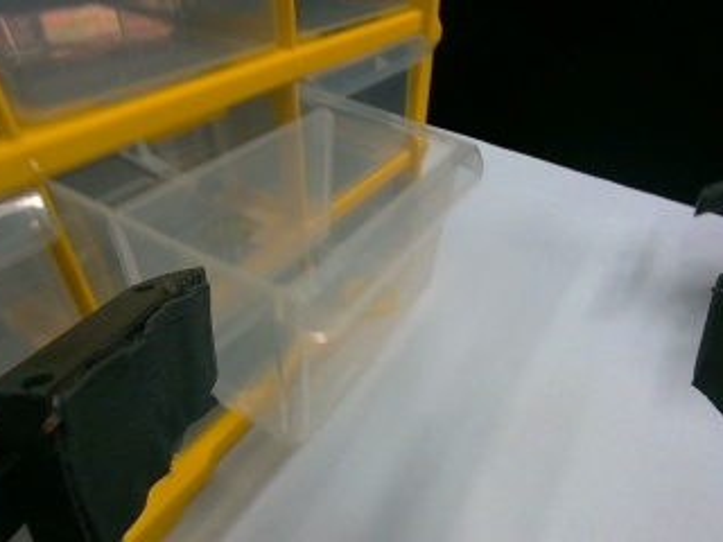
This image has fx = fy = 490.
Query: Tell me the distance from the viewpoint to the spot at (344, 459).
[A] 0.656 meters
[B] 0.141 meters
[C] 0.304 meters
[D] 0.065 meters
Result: C
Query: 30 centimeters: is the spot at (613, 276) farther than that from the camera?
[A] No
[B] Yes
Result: B
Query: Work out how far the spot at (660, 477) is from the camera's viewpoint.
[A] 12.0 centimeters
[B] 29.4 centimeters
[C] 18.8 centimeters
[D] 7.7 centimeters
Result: B
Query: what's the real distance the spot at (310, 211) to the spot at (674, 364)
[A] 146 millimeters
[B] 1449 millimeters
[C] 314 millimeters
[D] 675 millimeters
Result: C
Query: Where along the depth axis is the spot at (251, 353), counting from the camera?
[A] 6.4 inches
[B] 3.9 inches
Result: A
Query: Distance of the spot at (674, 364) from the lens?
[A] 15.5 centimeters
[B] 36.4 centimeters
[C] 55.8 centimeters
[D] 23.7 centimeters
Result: B
